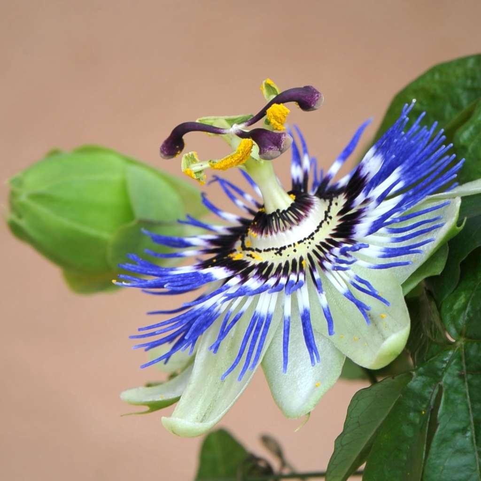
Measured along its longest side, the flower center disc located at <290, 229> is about 0.02 m.
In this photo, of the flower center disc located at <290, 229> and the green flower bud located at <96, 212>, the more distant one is the green flower bud.
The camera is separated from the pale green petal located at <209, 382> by 0.20 m.
